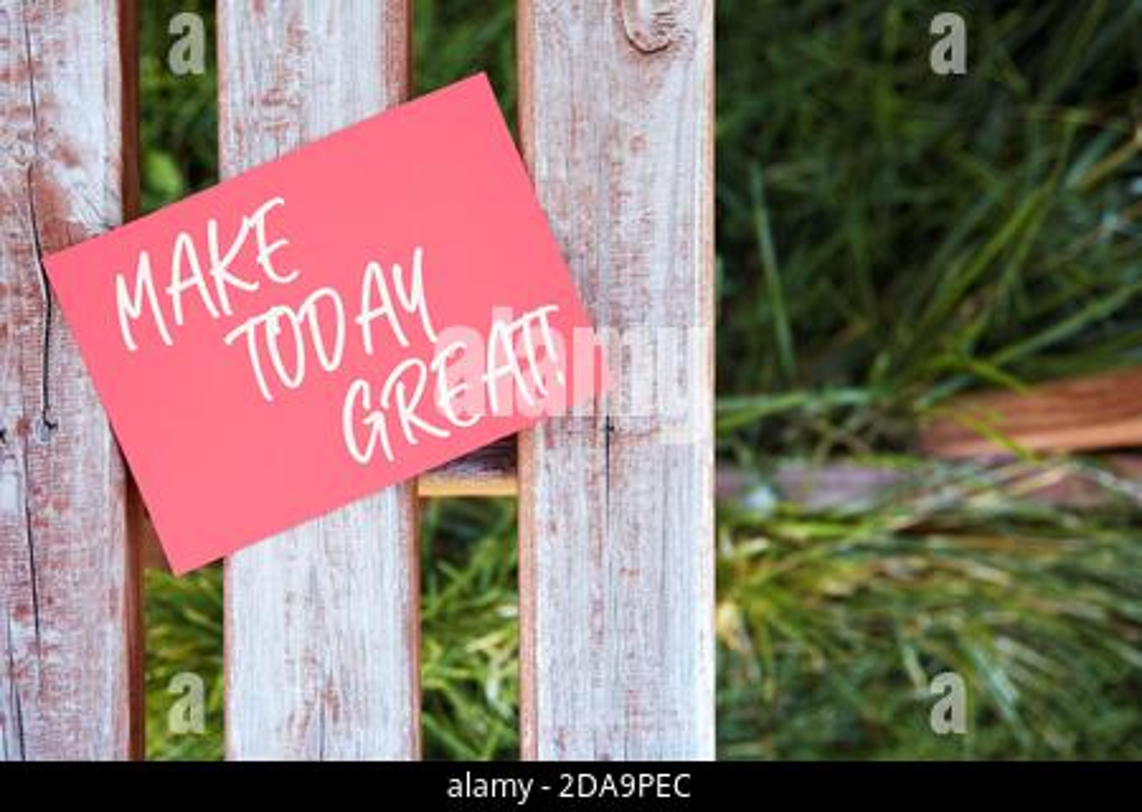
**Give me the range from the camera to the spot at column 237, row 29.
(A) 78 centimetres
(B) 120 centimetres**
A

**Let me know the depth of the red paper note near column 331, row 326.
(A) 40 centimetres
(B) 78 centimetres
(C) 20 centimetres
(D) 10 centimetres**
B

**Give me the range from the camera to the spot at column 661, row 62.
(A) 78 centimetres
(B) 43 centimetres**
A

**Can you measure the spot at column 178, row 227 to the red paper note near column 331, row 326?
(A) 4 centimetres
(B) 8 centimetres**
B

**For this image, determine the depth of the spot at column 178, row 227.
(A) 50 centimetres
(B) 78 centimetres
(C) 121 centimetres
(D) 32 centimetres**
B

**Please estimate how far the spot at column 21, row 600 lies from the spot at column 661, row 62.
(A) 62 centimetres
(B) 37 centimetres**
B

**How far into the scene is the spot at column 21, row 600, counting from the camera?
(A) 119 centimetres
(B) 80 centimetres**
B

